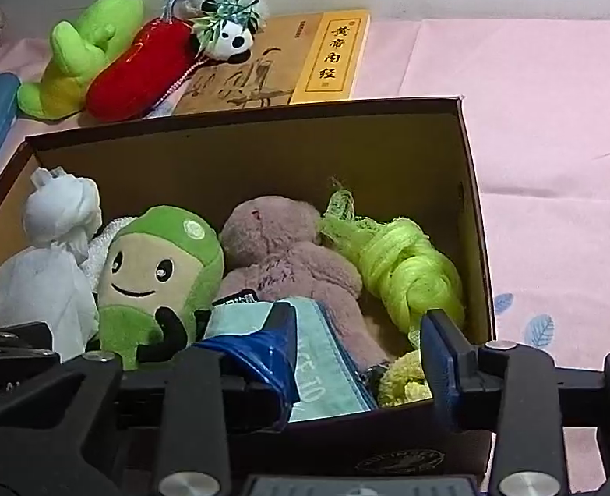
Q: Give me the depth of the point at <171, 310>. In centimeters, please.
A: 32.3 cm.
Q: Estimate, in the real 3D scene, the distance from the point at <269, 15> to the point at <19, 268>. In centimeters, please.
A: 48.3 cm.
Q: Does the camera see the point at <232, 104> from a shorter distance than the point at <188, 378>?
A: No.
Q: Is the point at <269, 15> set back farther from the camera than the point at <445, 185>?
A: Yes.
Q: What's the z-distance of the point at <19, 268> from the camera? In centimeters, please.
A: 31.3 cm.
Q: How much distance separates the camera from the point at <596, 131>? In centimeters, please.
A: 46.0 cm.
